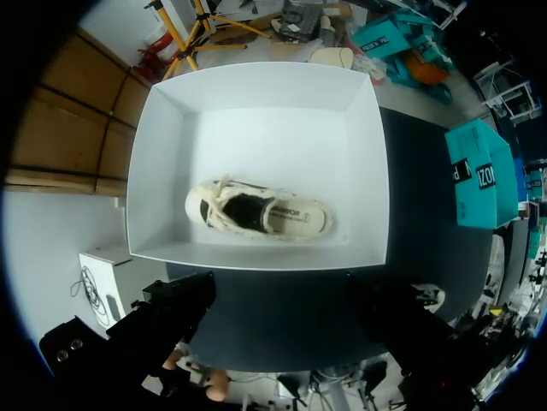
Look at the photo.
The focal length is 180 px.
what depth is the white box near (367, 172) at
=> Approx. 0.258 meters.
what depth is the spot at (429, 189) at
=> Approx. 0.344 meters.
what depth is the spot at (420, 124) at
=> Approx. 0.343 meters.
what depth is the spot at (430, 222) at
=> Approx. 0.343 meters.
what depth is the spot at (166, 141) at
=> Approx. 0.292 meters.
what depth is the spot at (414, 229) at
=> Approx. 0.344 meters.
